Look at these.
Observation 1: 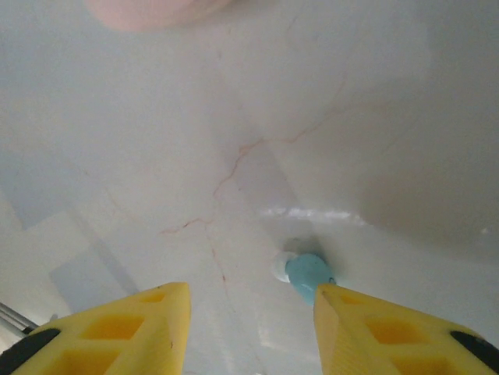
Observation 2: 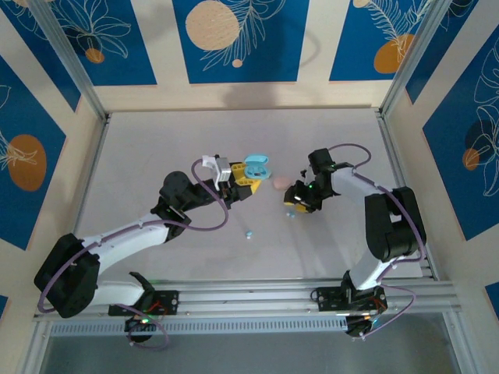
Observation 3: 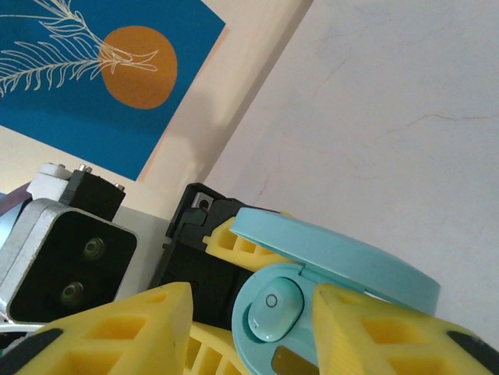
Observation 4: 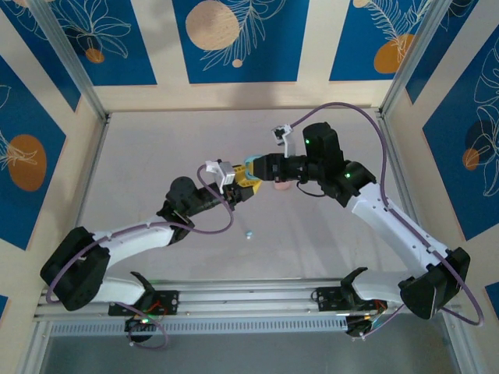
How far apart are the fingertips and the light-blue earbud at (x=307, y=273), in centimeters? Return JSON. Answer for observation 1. {"estimate_cm": 3.1}
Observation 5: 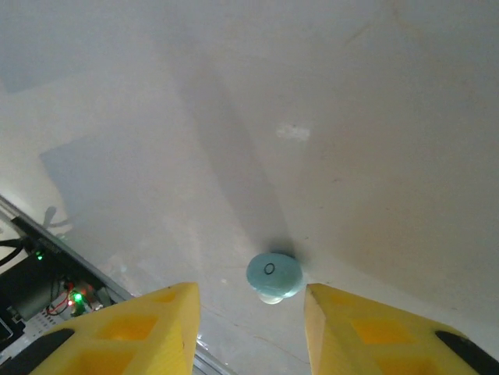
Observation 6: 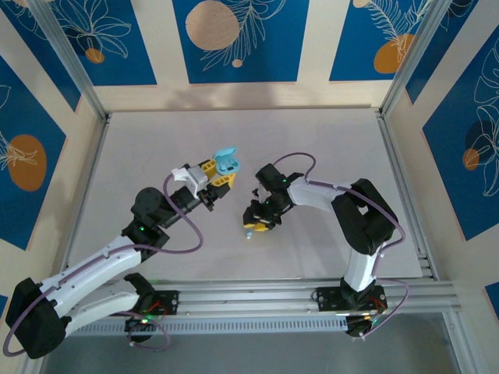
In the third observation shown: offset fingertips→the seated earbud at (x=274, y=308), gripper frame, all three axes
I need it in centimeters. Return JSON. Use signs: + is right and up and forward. {"right_cm": 0.7, "up_cm": -0.8, "forward_cm": 0.3}
